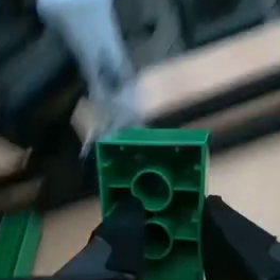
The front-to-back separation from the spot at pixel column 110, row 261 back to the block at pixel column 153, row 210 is 2.6 cm.
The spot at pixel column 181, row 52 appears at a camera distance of 206.9 cm.
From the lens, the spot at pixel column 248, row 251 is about 6.6 cm away.
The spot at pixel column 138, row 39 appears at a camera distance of 238.4 cm.
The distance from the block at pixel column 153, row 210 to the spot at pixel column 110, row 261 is 2.7 cm.
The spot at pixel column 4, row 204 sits 33.0 cm from the camera.
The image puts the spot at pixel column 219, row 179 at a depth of 29.7 cm.
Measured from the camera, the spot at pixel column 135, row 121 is 35.6 cm away.
